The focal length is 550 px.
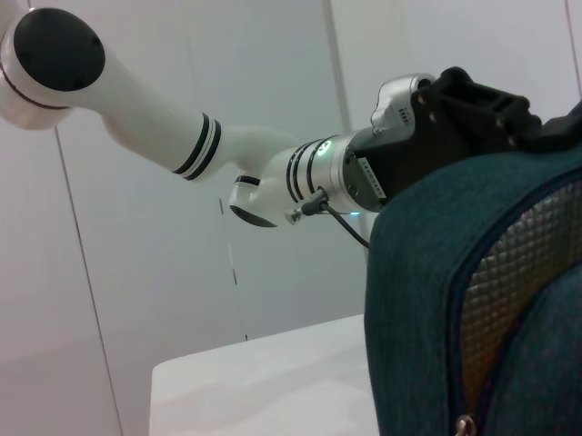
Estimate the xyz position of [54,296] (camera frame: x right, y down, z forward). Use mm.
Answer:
(-622, 197, 1423)

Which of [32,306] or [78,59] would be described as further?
[32,306]

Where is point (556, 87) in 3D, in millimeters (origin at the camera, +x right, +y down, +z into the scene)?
(331, -170, 712)

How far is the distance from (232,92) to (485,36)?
713 millimetres

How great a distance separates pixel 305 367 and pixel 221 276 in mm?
854

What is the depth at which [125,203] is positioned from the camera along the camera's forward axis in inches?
55.65

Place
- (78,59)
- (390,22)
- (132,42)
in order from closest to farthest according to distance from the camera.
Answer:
(78,59) < (390,22) < (132,42)

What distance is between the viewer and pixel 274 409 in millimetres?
530

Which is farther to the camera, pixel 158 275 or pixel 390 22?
pixel 158 275

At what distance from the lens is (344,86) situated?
4.434 ft

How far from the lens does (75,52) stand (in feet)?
1.26

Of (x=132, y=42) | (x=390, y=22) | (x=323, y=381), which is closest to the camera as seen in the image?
(x=323, y=381)

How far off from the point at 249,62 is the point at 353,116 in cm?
29.3

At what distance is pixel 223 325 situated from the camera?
148.2 centimetres

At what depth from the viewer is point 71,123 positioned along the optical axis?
137.5 cm

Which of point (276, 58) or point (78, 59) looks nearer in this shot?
point (78, 59)

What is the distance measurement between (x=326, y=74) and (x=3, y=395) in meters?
1.16

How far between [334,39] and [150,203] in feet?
2.04

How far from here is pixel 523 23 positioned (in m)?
0.74

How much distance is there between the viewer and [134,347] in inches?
57.55

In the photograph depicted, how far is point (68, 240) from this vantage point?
4.632 feet

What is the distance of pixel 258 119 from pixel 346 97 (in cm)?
22.7

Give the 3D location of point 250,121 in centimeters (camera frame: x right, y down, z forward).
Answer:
(-11.8, -24.9, 138.8)
